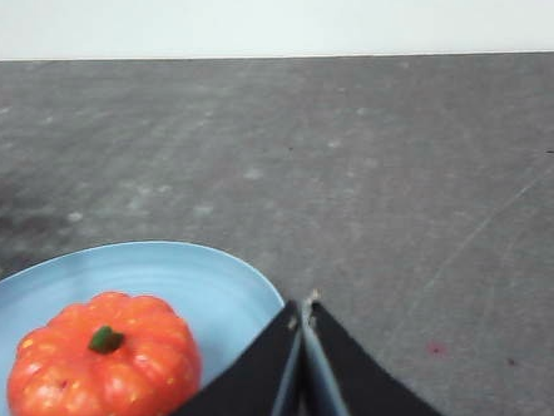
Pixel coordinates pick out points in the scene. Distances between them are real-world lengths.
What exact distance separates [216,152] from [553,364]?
343 millimetres

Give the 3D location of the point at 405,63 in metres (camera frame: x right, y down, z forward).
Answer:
(0.160, -0.181, 0.698)

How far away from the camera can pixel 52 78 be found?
77.7 cm

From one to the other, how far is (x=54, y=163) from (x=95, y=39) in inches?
14.14

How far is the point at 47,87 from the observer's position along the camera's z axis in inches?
29.29

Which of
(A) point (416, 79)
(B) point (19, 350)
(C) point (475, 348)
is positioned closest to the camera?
(B) point (19, 350)

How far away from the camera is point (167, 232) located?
418 millimetres

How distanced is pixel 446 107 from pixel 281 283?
0.31m

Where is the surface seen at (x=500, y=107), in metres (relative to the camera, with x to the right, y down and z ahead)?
(0.221, -0.100, 0.551)

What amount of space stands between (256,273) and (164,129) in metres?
0.30

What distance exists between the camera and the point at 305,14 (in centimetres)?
74.0

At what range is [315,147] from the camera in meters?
0.52

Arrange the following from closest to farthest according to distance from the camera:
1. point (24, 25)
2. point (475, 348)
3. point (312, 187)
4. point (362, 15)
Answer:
point (475, 348) < point (312, 187) < point (362, 15) < point (24, 25)

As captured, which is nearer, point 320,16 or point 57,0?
point 320,16

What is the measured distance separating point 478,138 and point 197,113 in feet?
0.96

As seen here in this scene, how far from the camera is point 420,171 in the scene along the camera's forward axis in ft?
1.50

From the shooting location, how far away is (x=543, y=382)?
0.880ft

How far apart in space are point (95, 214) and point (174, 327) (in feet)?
0.74

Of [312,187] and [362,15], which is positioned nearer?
[312,187]

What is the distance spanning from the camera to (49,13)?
82.4 centimetres

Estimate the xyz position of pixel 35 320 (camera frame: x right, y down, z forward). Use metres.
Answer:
(-0.141, 0.066, 0.339)

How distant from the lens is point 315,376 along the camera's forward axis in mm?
102
